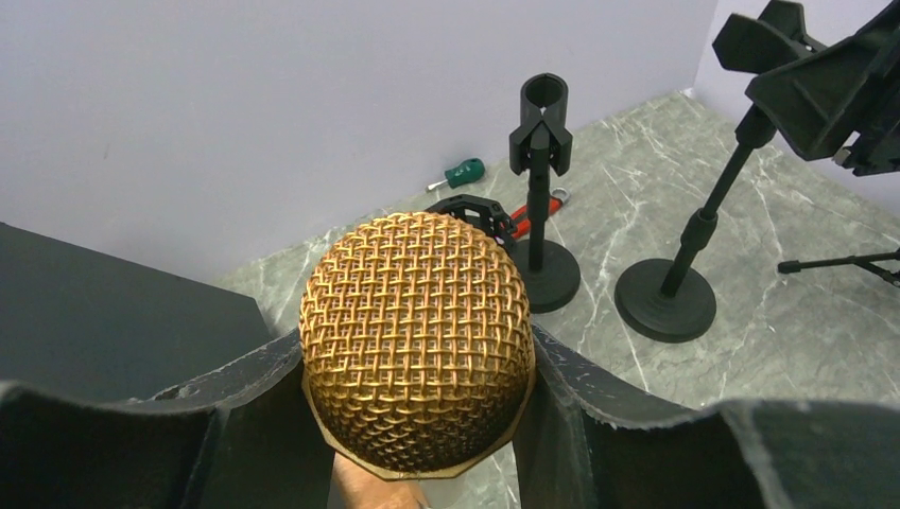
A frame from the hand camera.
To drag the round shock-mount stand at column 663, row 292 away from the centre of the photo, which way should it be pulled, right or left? Right
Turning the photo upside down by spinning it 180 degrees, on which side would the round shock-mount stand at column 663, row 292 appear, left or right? Left
